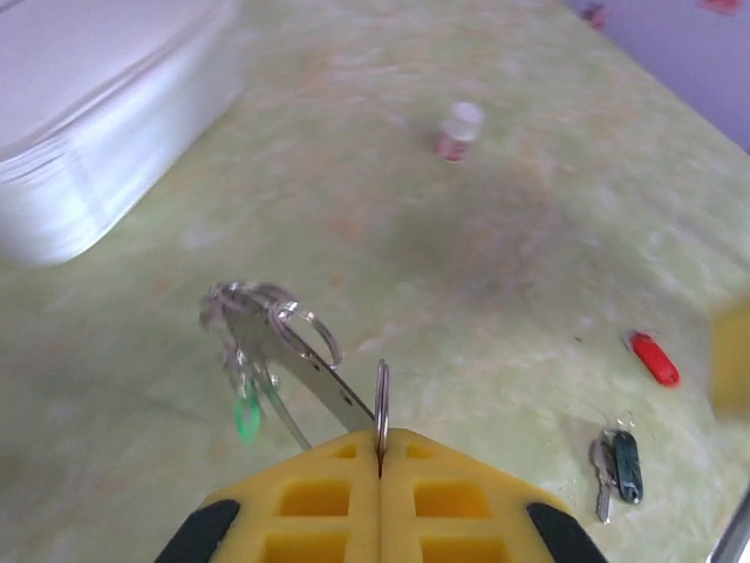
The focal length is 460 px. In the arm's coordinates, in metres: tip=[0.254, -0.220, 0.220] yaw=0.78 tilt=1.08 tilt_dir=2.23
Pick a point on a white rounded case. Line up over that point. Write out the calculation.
White rounded case: at (95, 141)
Spot straight below the gripper: (300, 514)
Error right in the picture ≈ -0.147 m
Error up in the picture ≈ 0.186 m
Picture right, in the arm's axes = (cos(yaw), sin(yaw)) = (cos(0.78), sin(0.78)) = (0.711, 0.703)
Picture up, in the arm's axes = (-sin(yaw), cos(yaw)) = (-0.703, 0.711)
Move = error right × picture right + error up × picture up = -0.147 × (0.711, 0.703) + 0.186 × (-0.703, 0.711) = (-0.235, 0.029) m
New position = tip + move = (0.254, -0.220) + (-0.235, 0.029) = (0.019, -0.191) m
Length of the move = √((-0.235)² + 0.029²) = 0.237 m
Already lined up (within 0.02 m)? 0.237 ≥ 0.02, so no
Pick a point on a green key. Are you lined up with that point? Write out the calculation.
Green key: at (247, 415)
Spot straight below the gripper: (300, 514)
Error right in the picture ≈ -0.038 m
Error up in the picture ≈ 0.054 m
Picture right, in the arm's axes = (cos(yaw), sin(yaw)) = (cos(0.78), sin(0.78)) = (0.711, 0.703)
Picture up, in the arm's axes = (-sin(yaw), cos(yaw)) = (-0.703, 0.711)
Move = error right × picture right + error up × picture up = -0.038 × (0.711, 0.703) + 0.054 × (-0.703, 0.711) = (-0.065, 0.012) m
New position = tip + move = (0.254, -0.220) + (-0.065, 0.012) = (0.189, -0.208) m
Length of the move = √((-0.065)² + 0.012²) = 0.066 m
Lined up (within 0.02 m)? 0.066 ≥ 0.02, so no
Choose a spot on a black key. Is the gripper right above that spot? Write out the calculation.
Black key: at (627, 463)
Spot straight below the gripper: (300, 514)
Error right in the picture ≈ 0.225 m
Error up in the picture ≈ 0.039 m
Picture right, in the arm's axes = (cos(yaw), sin(yaw)) = (cos(0.78), sin(0.78)) = (0.711, 0.703)
Picture up, in the arm's axes = (-sin(yaw), cos(yaw)) = (-0.703, 0.711)
Move = error right × picture right + error up × picture up = 0.225 × (0.711, 0.703) + 0.039 × (-0.703, 0.711) = (0.133, 0.186) m
New position = tip + move = (0.254, -0.220) + (0.133, 0.186) = (0.387, -0.034) m
Length of the move = √(0.133² + 0.186²) = 0.229 m
Lined up (within 0.02 m)? 0.229 ≥ 0.02, so no
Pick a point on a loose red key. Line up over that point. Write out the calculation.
Loose red key: at (655, 358)
Spot straight below the gripper: (300, 514)
Error right in the picture ≈ 0.278 m
Error up in the picture ≈ 0.125 m
Picture right, in the arm's axes = (cos(yaw), sin(yaw)) = (cos(0.78), sin(0.78)) = (0.711, 0.703)
Picture up, in the arm's axes = (-sin(yaw), cos(yaw)) = (-0.703, 0.711)
Move = error right × picture right + error up × picture up = 0.278 × (0.711, 0.703) + 0.125 × (-0.703, 0.711) = (0.110, 0.284) m
New position = tip + move = (0.254, -0.220) + (0.110, 0.284) = (0.364, 0.064) m
Length of the move = √(0.110² + 0.284²) = 0.305 m
Already lined up (within 0.02 m)? 0.305 ≥ 0.02, so no
